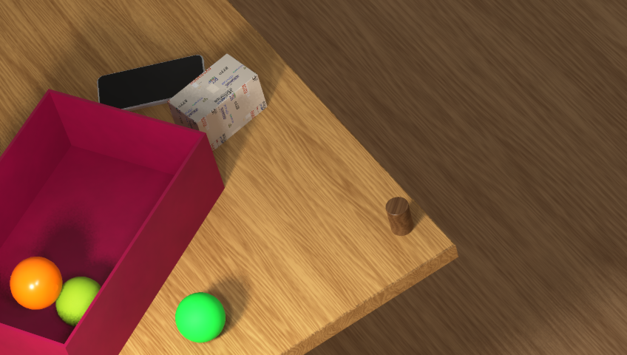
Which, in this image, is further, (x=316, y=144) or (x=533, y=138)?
(x=533, y=138)

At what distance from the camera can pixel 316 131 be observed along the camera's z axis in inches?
133.51

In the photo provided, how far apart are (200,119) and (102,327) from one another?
36.5 cm

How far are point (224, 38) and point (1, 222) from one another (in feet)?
1.479

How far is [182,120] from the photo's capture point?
3.387 metres

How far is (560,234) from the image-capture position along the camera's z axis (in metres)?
4.057

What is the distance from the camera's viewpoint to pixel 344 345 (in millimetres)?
3994

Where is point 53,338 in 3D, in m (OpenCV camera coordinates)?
(-0.351, 0.217, 3.239)

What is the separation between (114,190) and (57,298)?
24.5 cm

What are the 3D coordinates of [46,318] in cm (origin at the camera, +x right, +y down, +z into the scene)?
(-36.4, 19.2, 326.3)

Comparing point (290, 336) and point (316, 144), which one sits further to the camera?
point (316, 144)

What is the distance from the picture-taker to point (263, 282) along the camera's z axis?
10.616ft

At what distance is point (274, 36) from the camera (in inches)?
176.38

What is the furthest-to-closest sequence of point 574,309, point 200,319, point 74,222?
point 574,309 → point 74,222 → point 200,319

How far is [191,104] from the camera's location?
3.371 m

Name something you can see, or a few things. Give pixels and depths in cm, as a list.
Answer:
- ball (200, 317): 314.2 cm
- box (219, 100): 336.6 cm

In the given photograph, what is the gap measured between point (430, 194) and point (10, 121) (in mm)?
924

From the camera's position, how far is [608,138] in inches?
164.19
